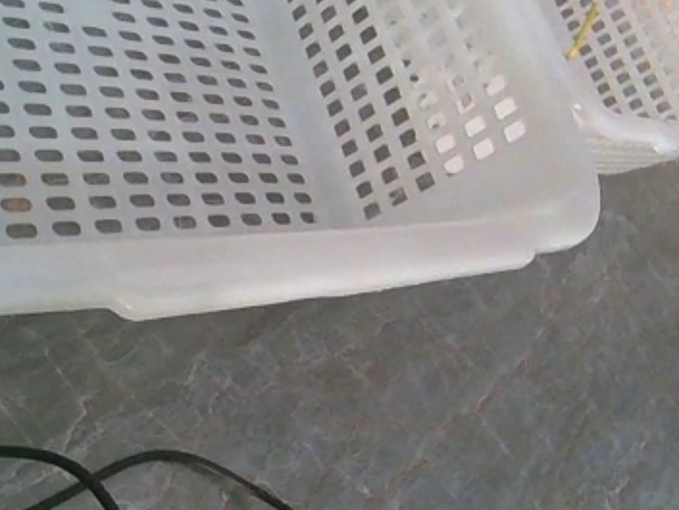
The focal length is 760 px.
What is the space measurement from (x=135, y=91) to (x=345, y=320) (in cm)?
12.9

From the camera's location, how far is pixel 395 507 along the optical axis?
30.2 cm

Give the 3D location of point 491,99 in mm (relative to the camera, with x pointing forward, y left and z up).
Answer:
(303, -59, 61)

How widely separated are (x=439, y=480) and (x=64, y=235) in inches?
7.25

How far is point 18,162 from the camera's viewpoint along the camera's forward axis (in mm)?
252

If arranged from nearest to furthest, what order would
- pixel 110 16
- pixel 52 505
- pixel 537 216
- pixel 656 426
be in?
pixel 52 505 → pixel 537 216 → pixel 110 16 → pixel 656 426

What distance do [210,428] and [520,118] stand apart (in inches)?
6.46

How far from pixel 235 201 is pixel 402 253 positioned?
0.121m

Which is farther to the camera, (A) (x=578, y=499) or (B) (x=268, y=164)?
(A) (x=578, y=499)

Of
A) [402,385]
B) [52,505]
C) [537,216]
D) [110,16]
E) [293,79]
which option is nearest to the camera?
[52,505]

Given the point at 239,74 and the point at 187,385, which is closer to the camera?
the point at 187,385

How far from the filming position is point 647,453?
0.429 m

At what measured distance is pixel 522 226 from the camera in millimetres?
244

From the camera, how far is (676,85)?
1.687 feet

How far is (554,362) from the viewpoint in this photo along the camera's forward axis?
40.9cm

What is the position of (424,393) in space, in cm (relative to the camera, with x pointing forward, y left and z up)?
(33.9, -3.7, -6.2)

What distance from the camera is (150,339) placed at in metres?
0.265

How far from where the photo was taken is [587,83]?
0.544 metres

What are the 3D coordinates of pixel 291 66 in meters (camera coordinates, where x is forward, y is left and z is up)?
(0.358, 0.023, 0.088)

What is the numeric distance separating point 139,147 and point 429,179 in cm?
12.0

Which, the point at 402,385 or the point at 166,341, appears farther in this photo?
the point at 402,385

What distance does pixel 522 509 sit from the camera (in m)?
0.348

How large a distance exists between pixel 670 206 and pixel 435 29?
33.6cm
